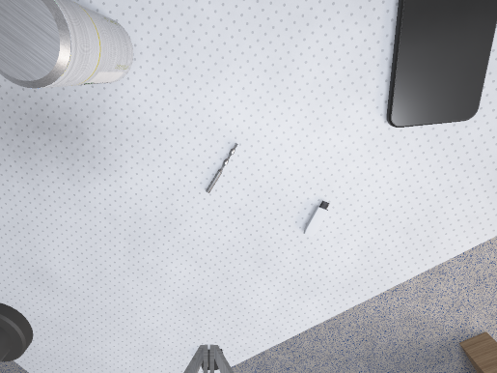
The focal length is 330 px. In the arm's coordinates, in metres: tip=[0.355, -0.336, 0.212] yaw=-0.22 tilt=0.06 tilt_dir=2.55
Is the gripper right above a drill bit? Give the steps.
Drill bit: at (221, 169)
Where the gripper would land: (223, 181)
Gap right in the picture ≈ -0.002 m
Gap up in the picture ≈ 0.014 m
Picture right, in the arm's axes = (cos(yaw), sin(yaw)) = (cos(-0.22), sin(-0.22)) = (0.976, -0.218)
Picture up, in the arm's axes = (-sin(yaw), cos(yaw)) = (0.218, 0.976)
Move = gap right · picture right + gap up · picture up = -0.002 · (0.976, -0.218) + 0.014 · (0.218, 0.976) = (0.001, 0.014) m
New position = tip + move = (0.355, -0.336) + (0.001, 0.014) = (0.356, -0.322) m
Length of the move = √(0.001² + 0.014²) = 0.014 m
Lined up (within 0.02 m)? 0.014 < 0.02, so yes
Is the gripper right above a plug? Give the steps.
Plug: at (317, 218)
Where the gripper would land: (223, 181)
Gap right in the picture ≈ 0.100 m
Gap up in the picture ≈ -0.038 m
Picture right, in the arm's axes = (cos(yaw), sin(yaw)) = (cos(-0.22), sin(-0.22)) = (0.976, -0.218)
Picture up, in the arm's axes = (-sin(yaw), cos(yaw)) = (0.218, 0.976)
Move = gap right · picture right + gap up · picture up = 0.100 · (0.976, -0.218) + (-0.038) · (0.218, 0.976) = (0.089, -0.059) m
New position = tip + move = (0.355, -0.336) + (0.089, -0.059) = (0.444, -0.395) m
Length of the move = √(0.089² + (-0.059)²) = 0.107 m
Lined up (within 0.02 m)? 0.107 ≥ 0.02, so no
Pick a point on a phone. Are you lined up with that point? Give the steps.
Phone: at (440, 55)
Where the gripper would land: (223, 181)
Gap right in the picture ≈ 0.183 m
Gap up in the picture ≈ 0.114 m
Picture right, in the arm's axes = (cos(yaw), sin(yaw)) = (cos(-0.22), sin(-0.22)) = (0.976, -0.218)
Picture up, in the arm's axes = (-sin(yaw), cos(yaw)) = (0.218, 0.976)
Move = gap right · picture right + gap up · picture up = 0.183 · (0.976, -0.218) + 0.114 · (0.218, 0.976) = (0.203, 0.071) m
New position = tip + move = (0.355, -0.336) + (0.203, 0.071) = (0.558, -0.265) m
Length of the move = √(0.203² + 0.071²) = 0.215 m
Lined up (within 0.02 m)? 0.215 ≥ 0.02, so no
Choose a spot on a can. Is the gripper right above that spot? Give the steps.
Can: at (50, 40)
Where the gripper would land: (223, 181)
Gap right in the picture ≈ -0.090 m
Gap up in the picture ≈ 0.120 m
Picture right, in the arm's axes = (cos(yaw), sin(yaw)) = (cos(-0.22), sin(-0.22)) = (0.976, -0.218)
Picture up, in the arm's axes = (-sin(yaw), cos(yaw)) = (0.218, 0.976)
Move = gap right · picture right + gap up · picture up = -0.090 · (0.976, -0.218) + 0.120 · (0.218, 0.976) = (-0.062, 0.137) m
New position = tip + move = (0.355, -0.336) + (-0.062, 0.137) = (0.293, -0.199) m
Length of the move = √((-0.062)² + 0.137²) = 0.150 m
Lined up (within 0.02 m)? 0.150 ≥ 0.02, so no
